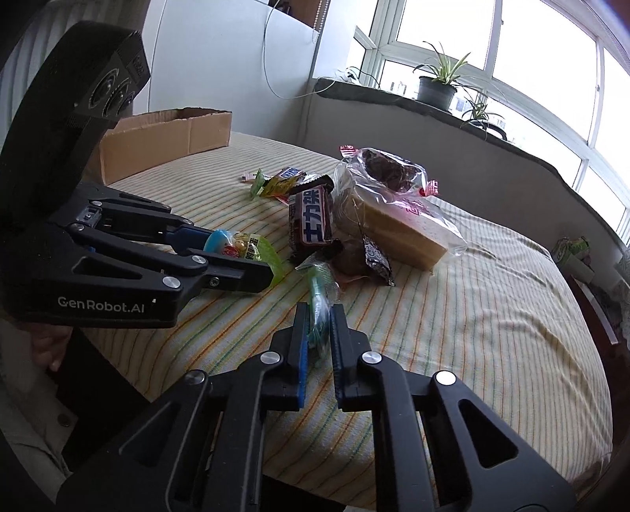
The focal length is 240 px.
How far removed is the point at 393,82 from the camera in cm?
124.7

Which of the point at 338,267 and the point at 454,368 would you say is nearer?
the point at 454,368

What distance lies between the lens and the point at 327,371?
4.22 inches

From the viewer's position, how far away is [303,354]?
8.3cm

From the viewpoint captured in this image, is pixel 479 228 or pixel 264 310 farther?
pixel 479 228

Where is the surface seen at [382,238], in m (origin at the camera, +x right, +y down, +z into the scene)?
(0.050, -0.008, 0.178)

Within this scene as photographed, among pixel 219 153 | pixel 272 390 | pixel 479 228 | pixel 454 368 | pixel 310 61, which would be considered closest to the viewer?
pixel 272 390

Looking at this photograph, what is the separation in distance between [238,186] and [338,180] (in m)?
0.122

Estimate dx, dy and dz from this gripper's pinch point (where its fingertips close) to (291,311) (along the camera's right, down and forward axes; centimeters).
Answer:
(-1.5, -0.1, 0.6)

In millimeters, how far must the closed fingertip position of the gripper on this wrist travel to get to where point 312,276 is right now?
23

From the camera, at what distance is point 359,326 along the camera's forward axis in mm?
135

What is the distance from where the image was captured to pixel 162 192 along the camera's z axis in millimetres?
215

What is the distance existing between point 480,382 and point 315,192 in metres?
0.178

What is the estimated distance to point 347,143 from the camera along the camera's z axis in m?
0.808

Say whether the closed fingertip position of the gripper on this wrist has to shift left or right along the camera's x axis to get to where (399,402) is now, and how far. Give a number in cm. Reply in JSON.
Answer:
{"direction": "right", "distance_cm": 2.3}

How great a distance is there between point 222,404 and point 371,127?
85.4 cm

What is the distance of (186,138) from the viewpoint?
11.69 inches

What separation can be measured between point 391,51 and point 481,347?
167.1 cm

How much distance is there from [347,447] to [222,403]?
0.058 meters

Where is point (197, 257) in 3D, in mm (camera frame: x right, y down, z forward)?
(-54, 4, 102)

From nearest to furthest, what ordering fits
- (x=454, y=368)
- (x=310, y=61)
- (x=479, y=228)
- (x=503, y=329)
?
1. (x=454, y=368)
2. (x=503, y=329)
3. (x=479, y=228)
4. (x=310, y=61)

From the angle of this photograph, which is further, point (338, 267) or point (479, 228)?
point (479, 228)

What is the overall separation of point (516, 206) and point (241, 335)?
35.13 inches

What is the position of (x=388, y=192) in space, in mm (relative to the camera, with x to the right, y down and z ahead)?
(55, -43, 176)

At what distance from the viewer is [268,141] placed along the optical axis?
45.6 centimetres

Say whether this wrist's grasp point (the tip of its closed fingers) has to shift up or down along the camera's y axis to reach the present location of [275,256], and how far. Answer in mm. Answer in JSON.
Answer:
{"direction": "up", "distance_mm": 31}

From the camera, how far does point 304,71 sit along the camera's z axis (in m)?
0.709
